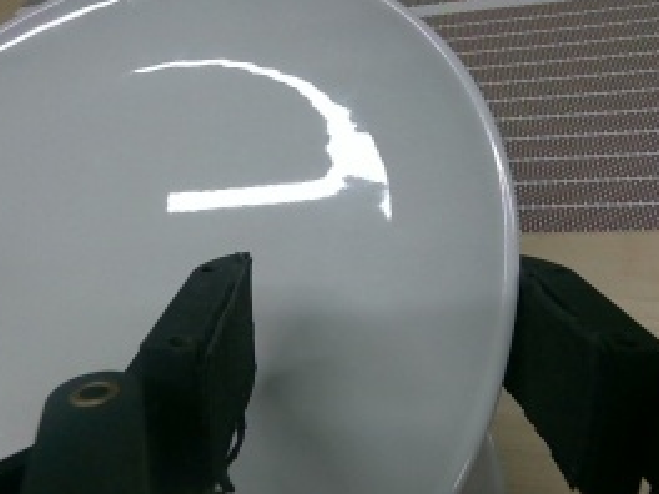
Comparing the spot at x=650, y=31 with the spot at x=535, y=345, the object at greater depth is the spot at x=650, y=31.
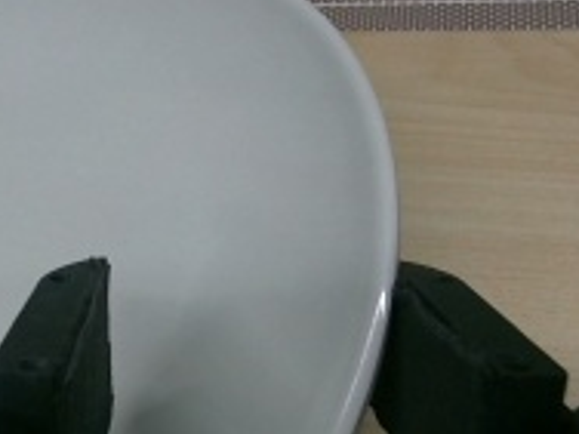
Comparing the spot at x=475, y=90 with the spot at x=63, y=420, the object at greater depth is the spot at x=475, y=90.
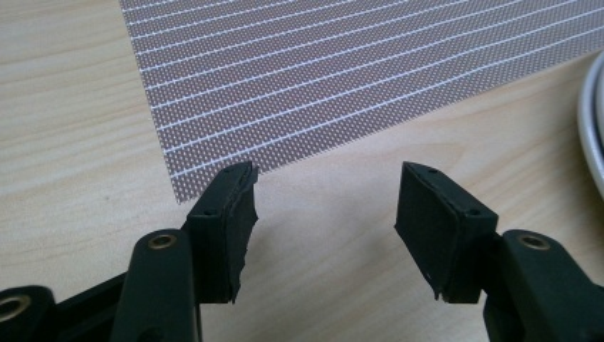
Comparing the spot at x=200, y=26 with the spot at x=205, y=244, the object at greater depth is the spot at x=200, y=26.
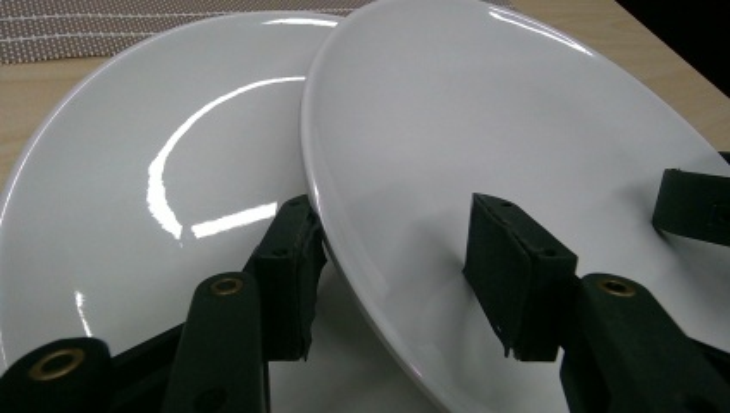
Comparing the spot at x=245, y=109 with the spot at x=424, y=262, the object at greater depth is the spot at x=245, y=109.
